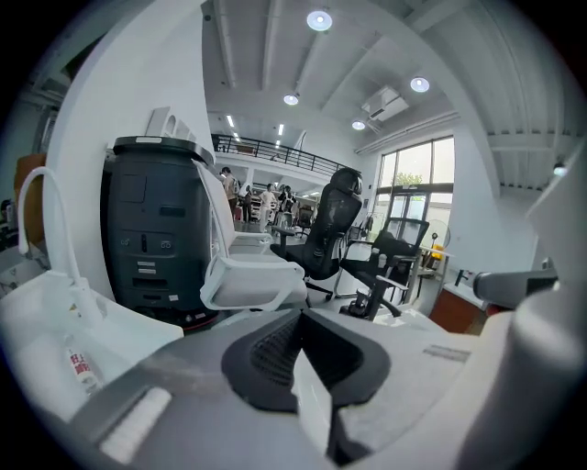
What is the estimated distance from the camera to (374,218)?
5.167 metres

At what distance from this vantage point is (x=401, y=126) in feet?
10.364

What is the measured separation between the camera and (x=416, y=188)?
3.526 m

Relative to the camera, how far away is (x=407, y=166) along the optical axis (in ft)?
12.454

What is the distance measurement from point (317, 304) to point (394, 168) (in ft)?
19.088

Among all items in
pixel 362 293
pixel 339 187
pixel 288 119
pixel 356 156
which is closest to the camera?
pixel 362 293

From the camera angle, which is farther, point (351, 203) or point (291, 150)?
point (291, 150)

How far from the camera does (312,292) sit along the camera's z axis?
4.382 ft

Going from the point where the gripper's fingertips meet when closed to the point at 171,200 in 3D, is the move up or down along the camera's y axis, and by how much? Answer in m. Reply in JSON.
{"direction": "up", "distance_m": 0.218}

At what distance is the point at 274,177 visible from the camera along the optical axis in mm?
5509

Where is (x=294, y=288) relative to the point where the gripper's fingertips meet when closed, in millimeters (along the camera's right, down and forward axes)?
(-7, 180, 495)

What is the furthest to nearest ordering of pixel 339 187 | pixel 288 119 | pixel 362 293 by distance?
pixel 288 119 → pixel 339 187 → pixel 362 293

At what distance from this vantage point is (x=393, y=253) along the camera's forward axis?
1072mm

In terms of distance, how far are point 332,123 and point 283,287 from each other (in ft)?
21.963

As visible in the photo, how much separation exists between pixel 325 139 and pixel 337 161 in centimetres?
107.3

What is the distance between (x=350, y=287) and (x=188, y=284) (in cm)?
162.7

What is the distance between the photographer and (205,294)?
450mm

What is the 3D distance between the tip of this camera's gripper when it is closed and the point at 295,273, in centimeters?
41.7

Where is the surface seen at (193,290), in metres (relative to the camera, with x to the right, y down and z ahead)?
(-0.556, 0.291, 0.630)

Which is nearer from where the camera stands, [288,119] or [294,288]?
[294,288]

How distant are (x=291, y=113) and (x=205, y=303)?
642.9cm

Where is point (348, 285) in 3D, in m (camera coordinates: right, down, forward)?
(0.681, 0.610, 1.617)

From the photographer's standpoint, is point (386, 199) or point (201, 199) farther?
point (386, 199)

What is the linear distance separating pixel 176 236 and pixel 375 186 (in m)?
6.338

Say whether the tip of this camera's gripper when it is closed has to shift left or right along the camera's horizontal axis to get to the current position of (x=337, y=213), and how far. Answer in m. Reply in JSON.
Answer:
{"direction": "right", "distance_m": 0.282}

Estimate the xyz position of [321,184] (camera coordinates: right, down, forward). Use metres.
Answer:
(1.136, -2.229, 5.596)

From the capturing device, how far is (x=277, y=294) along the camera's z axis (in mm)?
556
